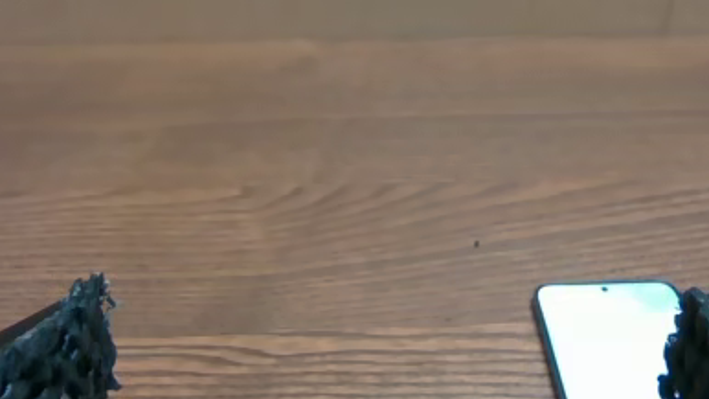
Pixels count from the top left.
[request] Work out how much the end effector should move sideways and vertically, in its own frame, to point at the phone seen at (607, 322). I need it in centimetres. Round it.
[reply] 10 cm to the right, then 15 cm down
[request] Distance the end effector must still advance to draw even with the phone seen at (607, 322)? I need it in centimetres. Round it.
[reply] 15 cm
